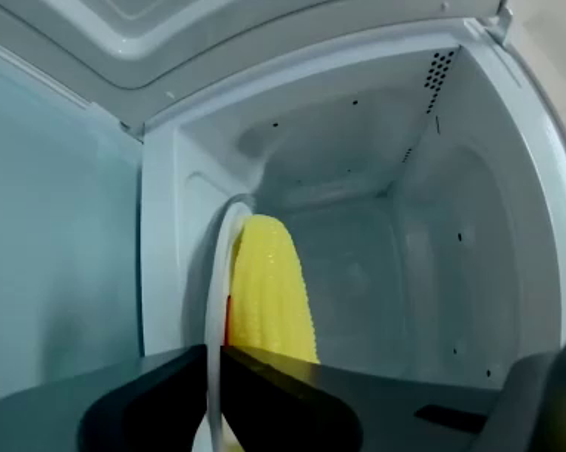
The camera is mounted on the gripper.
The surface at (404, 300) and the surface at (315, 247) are 14 cm apart.
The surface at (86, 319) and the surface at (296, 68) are 18 cm apart.
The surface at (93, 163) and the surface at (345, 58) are 16 cm apart.
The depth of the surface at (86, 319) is 8 cm.
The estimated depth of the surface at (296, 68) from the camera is 11 cm.
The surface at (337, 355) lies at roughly 29 cm from the camera.
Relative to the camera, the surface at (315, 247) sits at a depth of 33 cm.
